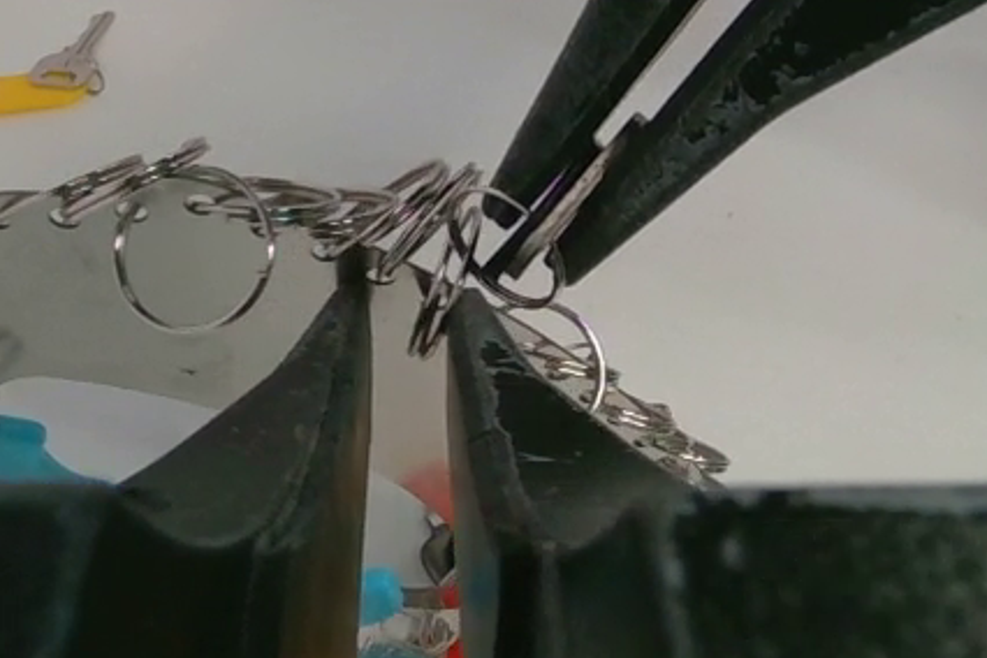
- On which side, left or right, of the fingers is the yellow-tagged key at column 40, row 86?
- Left
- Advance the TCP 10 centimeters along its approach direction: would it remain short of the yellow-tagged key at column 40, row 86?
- Yes
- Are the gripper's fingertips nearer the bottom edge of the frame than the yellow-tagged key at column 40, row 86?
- Yes
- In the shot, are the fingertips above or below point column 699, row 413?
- Above
